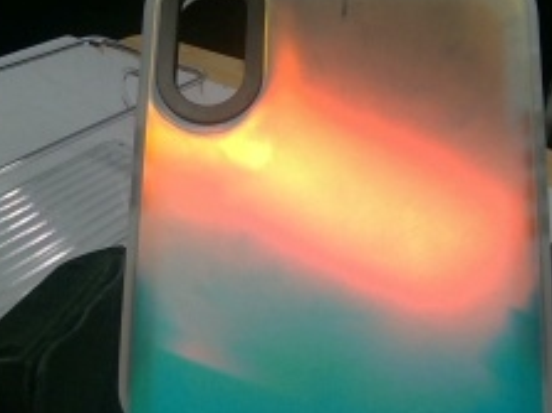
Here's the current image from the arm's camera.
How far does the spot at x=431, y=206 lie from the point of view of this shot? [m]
0.081 meters

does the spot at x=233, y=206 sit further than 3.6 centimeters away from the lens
yes

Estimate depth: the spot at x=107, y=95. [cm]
45.1 centimeters

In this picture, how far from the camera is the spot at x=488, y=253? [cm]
7.9 centimeters

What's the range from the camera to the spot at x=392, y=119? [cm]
8.4 centimeters

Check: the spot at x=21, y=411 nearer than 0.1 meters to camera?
yes

